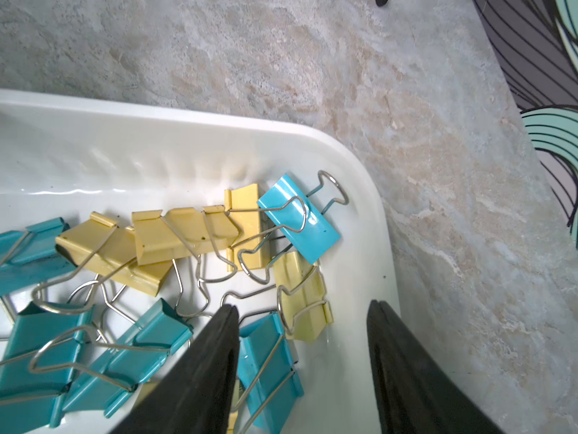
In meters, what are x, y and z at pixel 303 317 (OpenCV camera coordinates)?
(0.010, 0.061, 0.161)

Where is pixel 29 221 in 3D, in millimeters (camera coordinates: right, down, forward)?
(-144, 2, 143)

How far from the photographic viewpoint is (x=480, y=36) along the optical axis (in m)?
0.330

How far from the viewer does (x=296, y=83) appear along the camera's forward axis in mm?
222

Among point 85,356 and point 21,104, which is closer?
point 21,104

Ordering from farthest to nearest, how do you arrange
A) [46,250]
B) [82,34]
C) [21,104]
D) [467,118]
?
[467,118], [82,34], [46,250], [21,104]

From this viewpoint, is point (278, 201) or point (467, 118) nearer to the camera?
point (278, 201)

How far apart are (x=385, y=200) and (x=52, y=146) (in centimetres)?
22.0

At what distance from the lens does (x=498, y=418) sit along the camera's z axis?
19.0 cm

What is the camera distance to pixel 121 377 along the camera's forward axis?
0.430ft

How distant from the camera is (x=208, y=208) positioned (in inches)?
6.18

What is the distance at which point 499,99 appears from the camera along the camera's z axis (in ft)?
0.999

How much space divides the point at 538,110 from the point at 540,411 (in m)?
0.320

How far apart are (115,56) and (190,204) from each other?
12.2cm

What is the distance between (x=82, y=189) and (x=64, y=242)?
1.35 inches

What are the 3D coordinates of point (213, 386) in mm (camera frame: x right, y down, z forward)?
(-21, 45, 71)

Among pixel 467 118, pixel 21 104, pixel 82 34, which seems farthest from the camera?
pixel 467 118

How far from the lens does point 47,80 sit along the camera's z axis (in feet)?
0.552

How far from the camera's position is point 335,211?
5.97 inches

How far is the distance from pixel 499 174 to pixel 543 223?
0.249ft

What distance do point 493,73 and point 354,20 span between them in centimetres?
21.1

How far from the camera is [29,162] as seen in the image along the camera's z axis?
12.5 cm

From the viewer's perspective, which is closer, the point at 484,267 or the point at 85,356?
the point at 85,356
